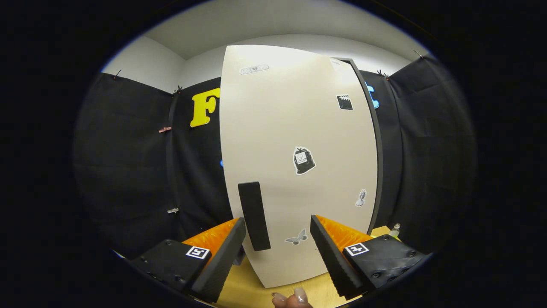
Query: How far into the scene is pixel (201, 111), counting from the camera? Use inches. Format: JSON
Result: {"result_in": 30.9}
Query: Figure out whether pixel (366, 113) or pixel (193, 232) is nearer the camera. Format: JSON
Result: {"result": "pixel (366, 113)"}
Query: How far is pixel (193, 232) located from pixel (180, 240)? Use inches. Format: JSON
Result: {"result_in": 5.9}
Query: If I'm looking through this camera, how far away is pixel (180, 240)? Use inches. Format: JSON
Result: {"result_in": 26.3}
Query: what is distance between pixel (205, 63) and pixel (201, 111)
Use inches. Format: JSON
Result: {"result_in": 24.8}
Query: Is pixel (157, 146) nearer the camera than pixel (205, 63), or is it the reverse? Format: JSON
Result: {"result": "pixel (157, 146)"}
